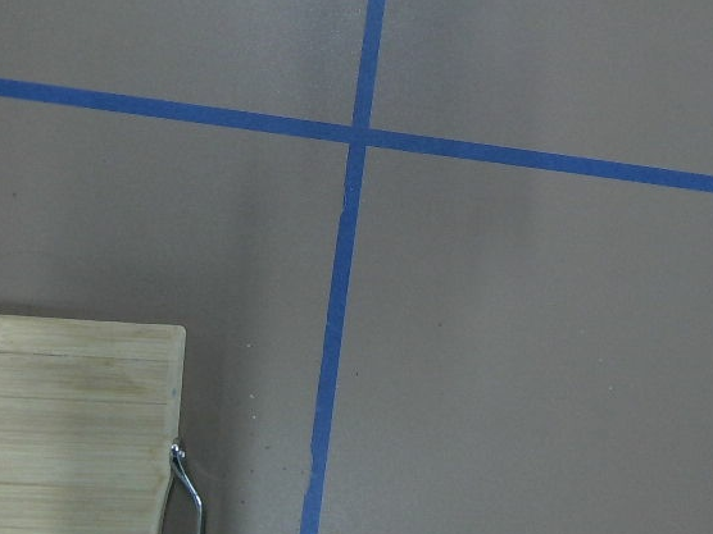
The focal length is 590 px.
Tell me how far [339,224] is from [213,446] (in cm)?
14.6

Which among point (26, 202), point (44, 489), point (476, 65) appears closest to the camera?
point (44, 489)

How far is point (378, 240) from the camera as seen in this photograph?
350mm

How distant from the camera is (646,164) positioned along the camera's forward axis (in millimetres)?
366

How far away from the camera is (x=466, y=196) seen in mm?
356

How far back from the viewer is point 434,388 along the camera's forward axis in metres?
0.349

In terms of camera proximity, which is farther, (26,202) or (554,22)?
(554,22)

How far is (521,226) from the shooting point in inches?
14.09

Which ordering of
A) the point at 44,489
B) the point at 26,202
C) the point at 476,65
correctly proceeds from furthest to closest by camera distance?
the point at 476,65 > the point at 26,202 > the point at 44,489

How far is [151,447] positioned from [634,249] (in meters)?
0.304

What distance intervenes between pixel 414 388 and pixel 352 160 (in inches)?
5.51

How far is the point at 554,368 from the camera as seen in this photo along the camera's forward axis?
1.167 feet

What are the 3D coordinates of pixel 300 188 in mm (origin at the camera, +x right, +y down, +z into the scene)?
(-33, -46, 348)

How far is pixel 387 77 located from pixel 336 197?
8.0cm

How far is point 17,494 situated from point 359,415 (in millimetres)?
186

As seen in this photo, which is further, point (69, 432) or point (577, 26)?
point (577, 26)

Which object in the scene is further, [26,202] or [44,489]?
[26,202]

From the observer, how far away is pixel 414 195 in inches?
13.91

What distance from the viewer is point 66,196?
337mm

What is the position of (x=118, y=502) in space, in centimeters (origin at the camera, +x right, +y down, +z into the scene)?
(-12.7, 12.6, 31.6)

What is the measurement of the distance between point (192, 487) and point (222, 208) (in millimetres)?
158

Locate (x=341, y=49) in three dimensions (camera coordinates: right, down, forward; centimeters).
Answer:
(-0.9, -13.1, 35.4)

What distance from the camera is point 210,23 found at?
34.8 cm
